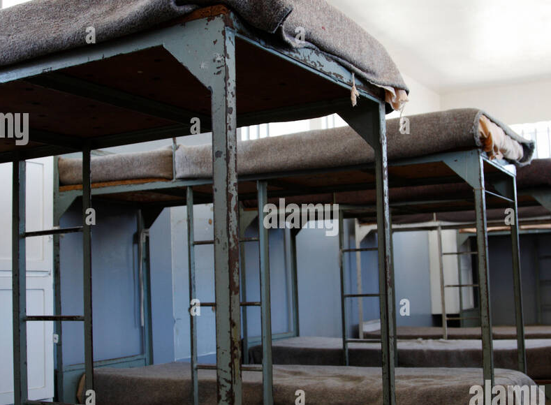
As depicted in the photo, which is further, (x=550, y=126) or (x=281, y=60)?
(x=550, y=126)

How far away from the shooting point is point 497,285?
12.0 meters

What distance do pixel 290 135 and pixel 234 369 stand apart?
2513 mm

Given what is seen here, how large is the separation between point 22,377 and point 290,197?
266cm

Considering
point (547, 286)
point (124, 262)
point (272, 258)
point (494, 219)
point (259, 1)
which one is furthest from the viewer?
point (547, 286)

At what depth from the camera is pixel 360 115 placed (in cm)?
299

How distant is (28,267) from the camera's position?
4.57 metres

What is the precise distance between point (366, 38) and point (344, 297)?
9.99ft

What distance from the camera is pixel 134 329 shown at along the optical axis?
566cm

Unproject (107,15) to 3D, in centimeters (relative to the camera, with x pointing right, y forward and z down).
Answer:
(-50, 212, -55)

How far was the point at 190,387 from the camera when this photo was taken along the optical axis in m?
4.56

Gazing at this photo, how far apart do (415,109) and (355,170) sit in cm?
742

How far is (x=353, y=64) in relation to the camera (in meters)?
2.59

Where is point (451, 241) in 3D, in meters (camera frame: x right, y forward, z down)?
(2.96, 11.58, 0.65)

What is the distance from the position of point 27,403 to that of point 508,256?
31.6ft

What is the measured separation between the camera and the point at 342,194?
5787mm

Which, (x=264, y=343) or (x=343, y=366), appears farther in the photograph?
(x=343, y=366)

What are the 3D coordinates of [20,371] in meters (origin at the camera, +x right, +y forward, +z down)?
(-1.39, 3.80, 0.92)

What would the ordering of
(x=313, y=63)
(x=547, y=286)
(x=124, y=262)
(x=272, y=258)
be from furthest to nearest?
(x=547, y=286)
(x=272, y=258)
(x=124, y=262)
(x=313, y=63)

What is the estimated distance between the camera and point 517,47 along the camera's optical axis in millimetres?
10196

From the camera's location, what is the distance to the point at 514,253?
454 centimetres

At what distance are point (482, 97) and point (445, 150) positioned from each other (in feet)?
30.0

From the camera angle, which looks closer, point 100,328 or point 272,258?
point 100,328
